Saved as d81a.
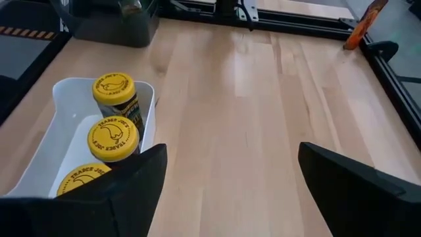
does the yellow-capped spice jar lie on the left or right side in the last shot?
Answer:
left
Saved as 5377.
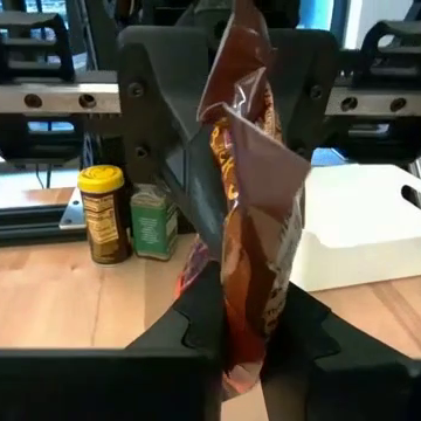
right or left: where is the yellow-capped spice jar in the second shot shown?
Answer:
left
